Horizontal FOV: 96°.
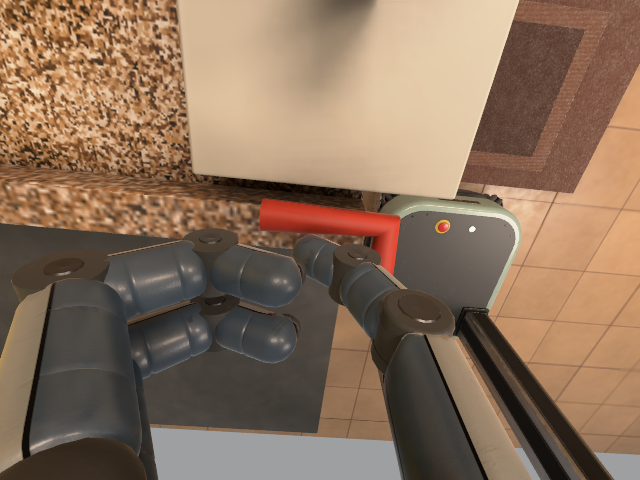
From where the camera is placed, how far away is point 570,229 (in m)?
1.235

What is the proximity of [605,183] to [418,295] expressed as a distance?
60.82 inches

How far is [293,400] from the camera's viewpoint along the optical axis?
2.328ft

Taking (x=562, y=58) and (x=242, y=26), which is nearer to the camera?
(x=242, y=26)

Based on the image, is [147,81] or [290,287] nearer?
[290,287]

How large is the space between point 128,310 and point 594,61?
55.82 inches

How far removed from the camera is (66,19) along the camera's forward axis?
0.160 metres

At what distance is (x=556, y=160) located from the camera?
1.087m

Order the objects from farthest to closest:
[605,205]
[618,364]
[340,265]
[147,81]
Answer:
[618,364] → [605,205] → [147,81] → [340,265]

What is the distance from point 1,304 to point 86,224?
636mm

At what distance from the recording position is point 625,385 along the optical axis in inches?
66.35

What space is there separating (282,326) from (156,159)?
0.537 feet

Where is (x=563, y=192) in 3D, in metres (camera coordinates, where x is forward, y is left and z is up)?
(1.143, -0.961, 0.188)

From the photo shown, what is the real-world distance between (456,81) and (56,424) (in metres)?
0.164

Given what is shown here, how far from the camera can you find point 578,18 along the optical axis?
88.9 centimetres

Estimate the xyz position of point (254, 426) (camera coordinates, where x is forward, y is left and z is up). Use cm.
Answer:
(75.6, 17.1, -48.7)

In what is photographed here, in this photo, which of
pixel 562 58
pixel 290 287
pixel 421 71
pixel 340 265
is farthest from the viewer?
pixel 562 58

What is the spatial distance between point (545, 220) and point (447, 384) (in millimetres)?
1481

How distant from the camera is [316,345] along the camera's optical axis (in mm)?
627

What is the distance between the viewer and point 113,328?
0.184 ft

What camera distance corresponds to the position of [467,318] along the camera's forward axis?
107.1 cm

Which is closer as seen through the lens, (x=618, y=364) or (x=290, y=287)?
(x=290, y=287)

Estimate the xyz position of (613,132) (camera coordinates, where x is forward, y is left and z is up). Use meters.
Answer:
(1.060, -1.075, 0.394)
